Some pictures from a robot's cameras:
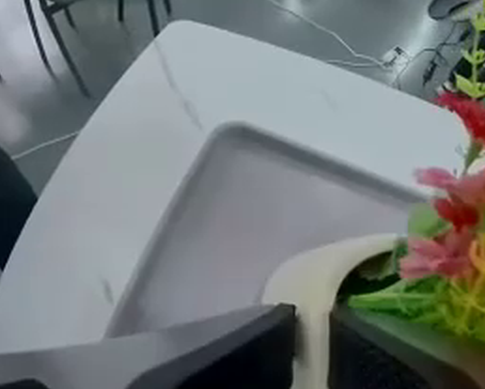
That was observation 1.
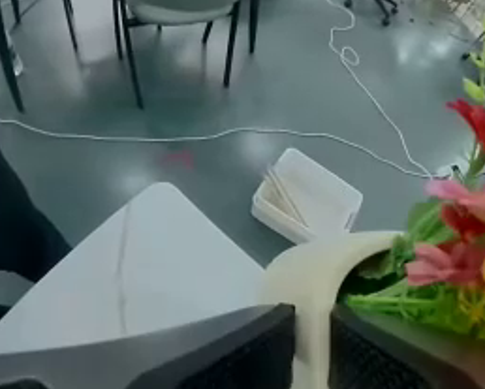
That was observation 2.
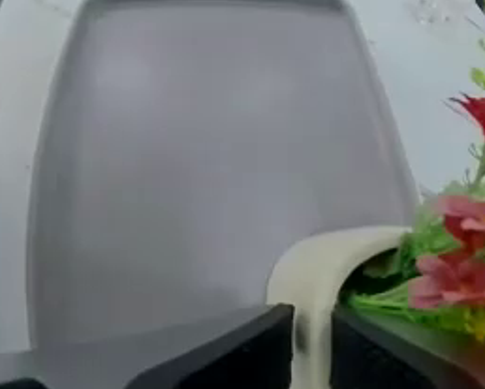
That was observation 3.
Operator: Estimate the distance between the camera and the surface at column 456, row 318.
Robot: About 0.07 m
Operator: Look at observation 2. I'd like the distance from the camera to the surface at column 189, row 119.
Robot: About 1.31 m
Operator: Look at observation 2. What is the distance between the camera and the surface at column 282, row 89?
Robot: About 1.48 m
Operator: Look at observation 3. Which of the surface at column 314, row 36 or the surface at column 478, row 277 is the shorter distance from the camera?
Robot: The surface at column 478, row 277
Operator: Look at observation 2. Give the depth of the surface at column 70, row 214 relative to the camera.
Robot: About 1.07 m
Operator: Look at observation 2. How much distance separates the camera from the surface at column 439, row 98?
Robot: About 1.76 m
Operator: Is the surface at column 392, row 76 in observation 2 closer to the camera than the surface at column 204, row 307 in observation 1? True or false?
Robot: False
